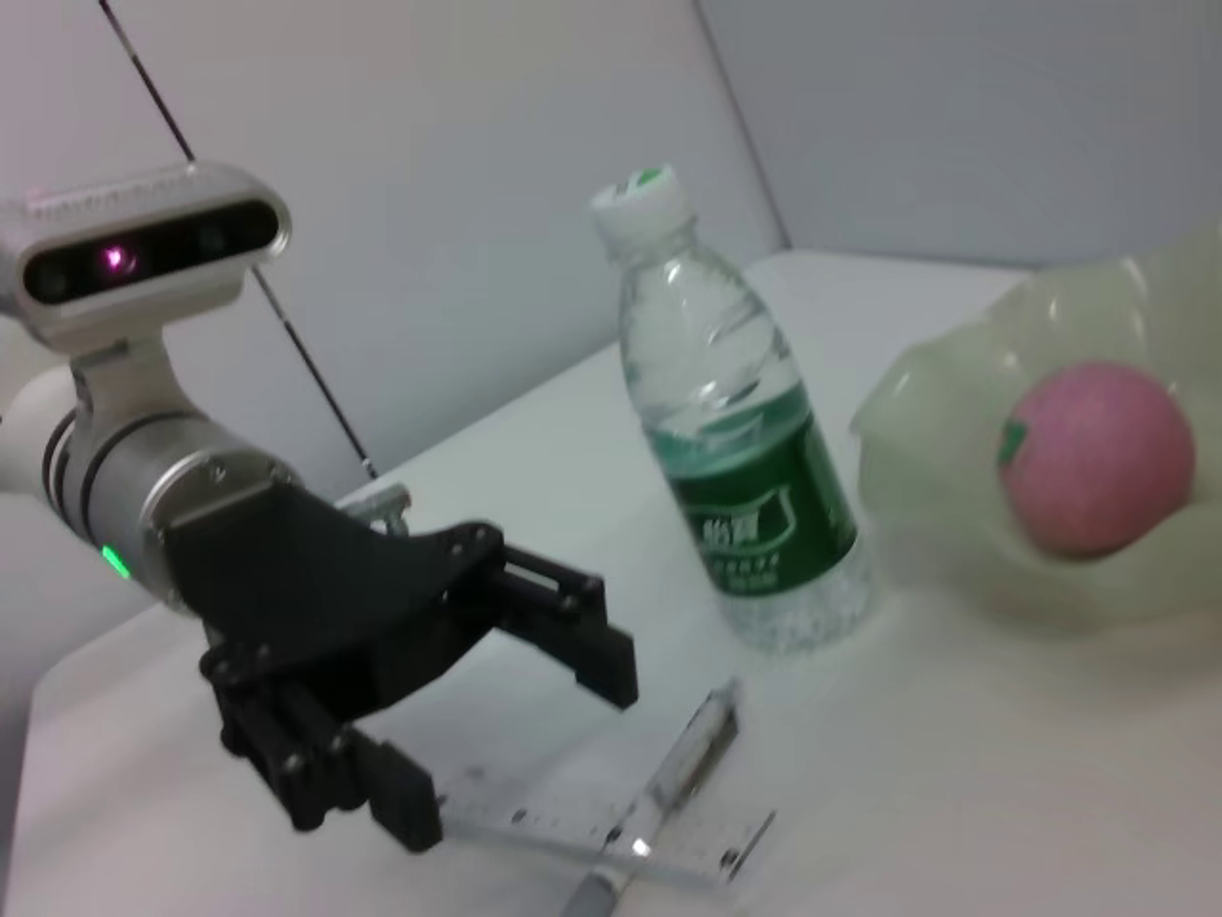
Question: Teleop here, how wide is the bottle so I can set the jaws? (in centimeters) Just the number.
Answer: 6

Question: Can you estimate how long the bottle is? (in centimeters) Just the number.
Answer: 18

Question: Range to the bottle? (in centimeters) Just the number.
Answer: 39

